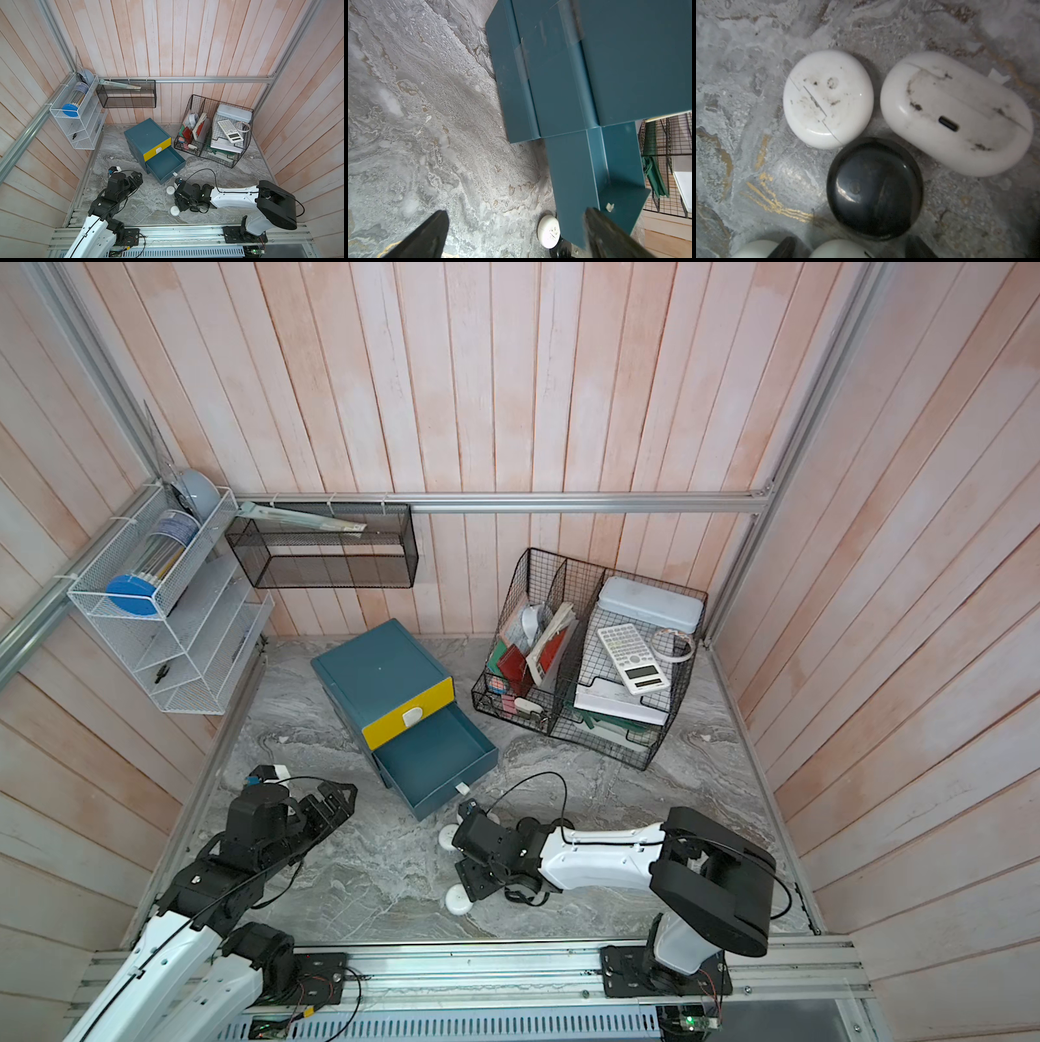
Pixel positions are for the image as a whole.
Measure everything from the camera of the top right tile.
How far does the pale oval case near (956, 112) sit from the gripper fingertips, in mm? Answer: 82 millimeters.
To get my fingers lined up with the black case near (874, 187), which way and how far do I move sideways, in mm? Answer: 10 millimeters to the right.
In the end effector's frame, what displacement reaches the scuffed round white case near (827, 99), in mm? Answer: 13 millimeters to the left, 71 millimeters up and 22 millimeters forward.
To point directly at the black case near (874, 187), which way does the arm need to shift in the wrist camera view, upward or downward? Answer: Up.
